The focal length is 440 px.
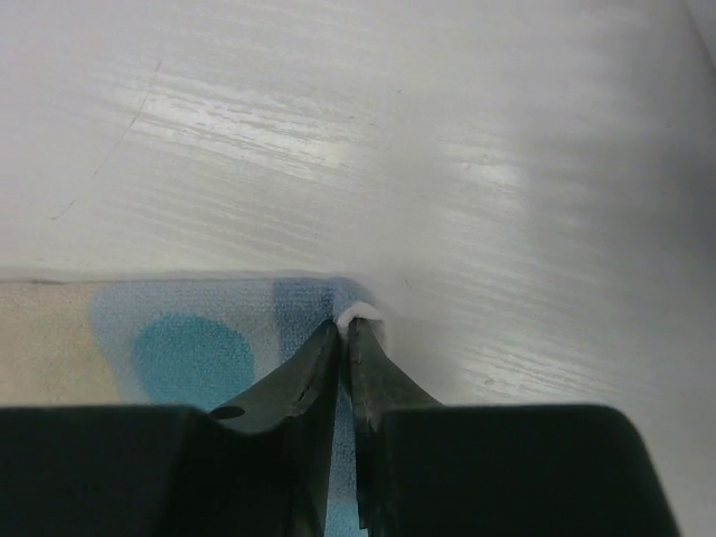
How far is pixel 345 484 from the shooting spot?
156mm

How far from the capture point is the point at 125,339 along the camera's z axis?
0.510ft

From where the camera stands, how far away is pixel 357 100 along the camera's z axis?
135 mm

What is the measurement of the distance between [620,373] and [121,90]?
0.19 meters

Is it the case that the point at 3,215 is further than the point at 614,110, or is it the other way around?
the point at 3,215

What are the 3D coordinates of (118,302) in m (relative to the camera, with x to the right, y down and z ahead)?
(-0.085, 0.011, 0.155)

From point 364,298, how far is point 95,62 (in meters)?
0.12

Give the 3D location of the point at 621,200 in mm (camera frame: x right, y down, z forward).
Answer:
(80, -22, 135)

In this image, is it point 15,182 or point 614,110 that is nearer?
point 614,110

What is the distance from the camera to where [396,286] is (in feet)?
0.48

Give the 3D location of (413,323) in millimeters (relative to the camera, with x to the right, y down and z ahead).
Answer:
(18, 17, 149)

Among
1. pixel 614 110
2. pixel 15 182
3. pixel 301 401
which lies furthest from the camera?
pixel 15 182

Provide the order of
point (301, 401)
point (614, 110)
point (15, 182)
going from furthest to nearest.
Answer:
point (15, 182) > point (614, 110) > point (301, 401)

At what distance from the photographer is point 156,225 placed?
0.15m

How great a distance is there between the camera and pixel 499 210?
13.8 cm

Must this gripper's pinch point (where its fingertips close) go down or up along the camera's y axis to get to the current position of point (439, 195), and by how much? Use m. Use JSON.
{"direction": "up", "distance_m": 0.043}

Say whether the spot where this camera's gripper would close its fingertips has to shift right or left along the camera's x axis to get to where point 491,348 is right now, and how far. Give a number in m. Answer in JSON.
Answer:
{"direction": "right", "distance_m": 0.049}

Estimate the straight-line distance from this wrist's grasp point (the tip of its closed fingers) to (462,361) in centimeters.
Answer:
4.2

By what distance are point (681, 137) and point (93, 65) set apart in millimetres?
183

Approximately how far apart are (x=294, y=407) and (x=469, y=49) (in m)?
0.11

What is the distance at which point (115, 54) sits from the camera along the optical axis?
0.14 metres

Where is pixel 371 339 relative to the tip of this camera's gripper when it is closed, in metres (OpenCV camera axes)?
(0.008, -0.001, -0.027)

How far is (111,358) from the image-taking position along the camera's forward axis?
15.8 cm

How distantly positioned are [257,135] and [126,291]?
7.2 centimetres

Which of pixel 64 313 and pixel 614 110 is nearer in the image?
pixel 614 110

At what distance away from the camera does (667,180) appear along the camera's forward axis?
0.434 feet
